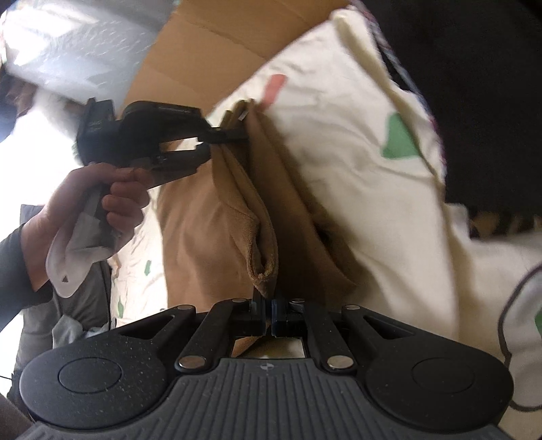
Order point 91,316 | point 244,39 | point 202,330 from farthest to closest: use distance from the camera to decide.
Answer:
point 91,316 > point 244,39 > point 202,330

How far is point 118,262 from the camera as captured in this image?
0.760 meters

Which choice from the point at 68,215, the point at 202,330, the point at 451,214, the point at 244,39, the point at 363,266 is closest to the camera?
the point at 202,330

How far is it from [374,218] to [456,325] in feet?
0.294

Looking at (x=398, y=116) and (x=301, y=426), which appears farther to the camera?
(x=398, y=116)

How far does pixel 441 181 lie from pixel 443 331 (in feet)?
0.294

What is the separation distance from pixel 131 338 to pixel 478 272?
16.2 centimetres

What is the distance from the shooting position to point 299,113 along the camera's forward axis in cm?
27.1

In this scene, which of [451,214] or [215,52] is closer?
[451,214]

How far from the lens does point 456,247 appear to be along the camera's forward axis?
0.114 meters

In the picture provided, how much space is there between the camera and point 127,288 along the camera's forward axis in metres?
0.626

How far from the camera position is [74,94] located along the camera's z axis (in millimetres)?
610

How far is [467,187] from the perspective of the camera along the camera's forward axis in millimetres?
98

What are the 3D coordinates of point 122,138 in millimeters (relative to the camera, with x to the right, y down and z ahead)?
(-148, -91, 218)

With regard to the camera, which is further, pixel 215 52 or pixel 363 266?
pixel 215 52

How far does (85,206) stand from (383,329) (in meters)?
0.246

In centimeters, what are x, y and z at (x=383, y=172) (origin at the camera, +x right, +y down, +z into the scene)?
(8.3, -3.9, 16.3)

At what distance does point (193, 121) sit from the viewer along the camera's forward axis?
0.255 meters

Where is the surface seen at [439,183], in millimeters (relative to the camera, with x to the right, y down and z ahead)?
(107, -27, 129)

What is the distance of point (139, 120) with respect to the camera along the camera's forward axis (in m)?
0.216

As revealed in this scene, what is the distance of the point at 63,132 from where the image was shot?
2.160 ft

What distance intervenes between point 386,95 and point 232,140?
174mm

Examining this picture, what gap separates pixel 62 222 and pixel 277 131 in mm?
258
